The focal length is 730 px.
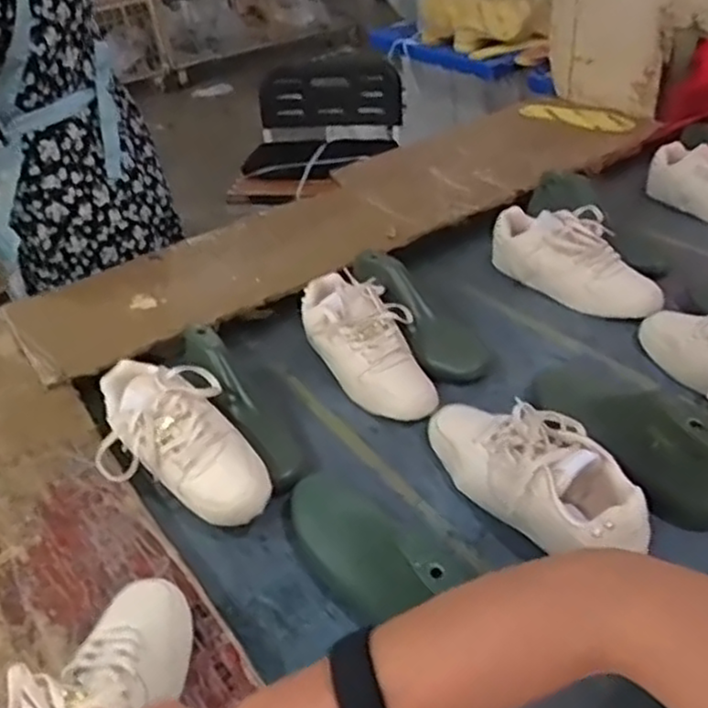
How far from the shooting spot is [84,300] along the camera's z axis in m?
1.146

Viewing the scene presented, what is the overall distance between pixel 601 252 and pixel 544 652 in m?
0.849

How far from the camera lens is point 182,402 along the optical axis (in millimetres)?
811

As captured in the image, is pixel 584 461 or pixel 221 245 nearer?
pixel 584 461

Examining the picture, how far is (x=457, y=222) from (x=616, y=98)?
0.794m

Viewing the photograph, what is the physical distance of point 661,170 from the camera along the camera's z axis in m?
1.381

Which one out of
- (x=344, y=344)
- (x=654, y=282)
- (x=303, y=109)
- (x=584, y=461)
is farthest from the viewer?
(x=303, y=109)

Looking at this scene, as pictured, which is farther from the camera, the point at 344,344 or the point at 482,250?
the point at 482,250

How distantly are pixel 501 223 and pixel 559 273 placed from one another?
143mm

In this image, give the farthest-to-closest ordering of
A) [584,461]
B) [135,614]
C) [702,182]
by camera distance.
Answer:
[702,182], [584,461], [135,614]

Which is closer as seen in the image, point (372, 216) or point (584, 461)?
point (584, 461)

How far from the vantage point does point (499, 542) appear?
0.756 metres

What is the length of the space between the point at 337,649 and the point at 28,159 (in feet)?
3.394

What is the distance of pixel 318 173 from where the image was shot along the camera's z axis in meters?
1.985

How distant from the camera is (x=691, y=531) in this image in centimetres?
74.2

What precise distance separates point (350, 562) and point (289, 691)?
0.297m

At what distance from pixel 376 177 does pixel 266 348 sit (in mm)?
596

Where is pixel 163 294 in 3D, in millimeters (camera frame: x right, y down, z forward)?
(-299, -94, 1137)

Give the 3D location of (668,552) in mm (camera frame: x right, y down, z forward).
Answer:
(327, 207, 756)

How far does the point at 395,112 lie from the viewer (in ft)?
7.529

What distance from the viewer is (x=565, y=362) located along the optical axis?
1013 millimetres

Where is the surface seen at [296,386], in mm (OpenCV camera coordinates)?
(-79, 45, 1003)

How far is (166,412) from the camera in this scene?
2.650 ft
